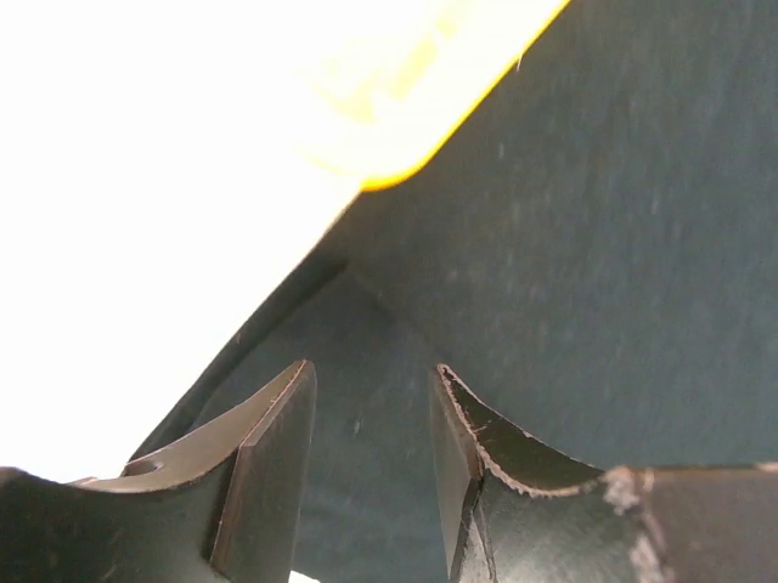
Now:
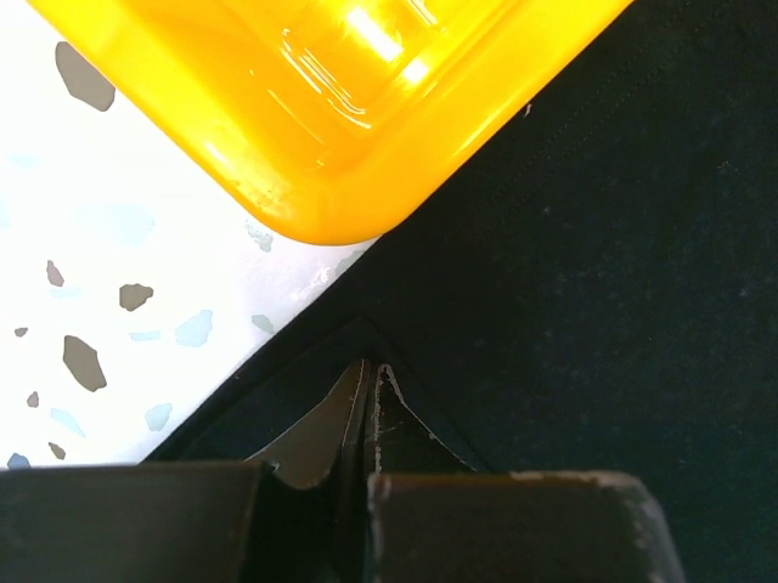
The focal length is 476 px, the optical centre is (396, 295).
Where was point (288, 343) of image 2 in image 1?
[283, 301]
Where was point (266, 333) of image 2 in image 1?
[261, 295]
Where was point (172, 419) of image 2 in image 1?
[173, 393]
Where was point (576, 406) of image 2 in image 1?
[536, 321]
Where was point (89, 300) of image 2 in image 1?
[74, 286]
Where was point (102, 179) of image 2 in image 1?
[78, 160]
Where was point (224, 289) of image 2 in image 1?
[215, 258]
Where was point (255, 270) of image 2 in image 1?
[245, 235]
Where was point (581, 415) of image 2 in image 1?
[540, 328]
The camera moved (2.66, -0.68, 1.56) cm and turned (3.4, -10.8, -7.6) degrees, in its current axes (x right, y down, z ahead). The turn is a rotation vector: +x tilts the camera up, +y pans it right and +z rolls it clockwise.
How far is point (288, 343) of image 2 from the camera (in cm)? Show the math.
Same point in image 1: (283, 301)
Lens distortion: small
Without the rotation = (283, 301) rotated by (-3.4, 10.8, 7.6) degrees = (373, 320)
Shift in x = 373 - 288 = 85 px
Pixels from centre = 373 - 396 = -23 px
Depth = (focal length · move right - pixels from centre · move ahead) / shift = (476 · 2.66 - (-23) · 1.56) / 85 = (1266.16 - (-35.88)) / 85 = 1302.04 / 85 = 15.3 cm
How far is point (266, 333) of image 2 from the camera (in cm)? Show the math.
Same point in image 1: (261, 295)
Lens distortion: small
Without the rotation = (261, 295) rotated by (-3.4, 10.8, 7.6) degrees = (353, 311)
Shift in x = 353 - 266 = 87 px
Pixels from centre = 353 - 396 = -43 px
Depth = (focal length · move right - pixels from centre · move ahead) / shift = (476 · 2.66 - (-43) · 1.56) / 87 = (1266.16 - (-67.08)) / 87 = 1333.24 / 87 = 15.3 cm
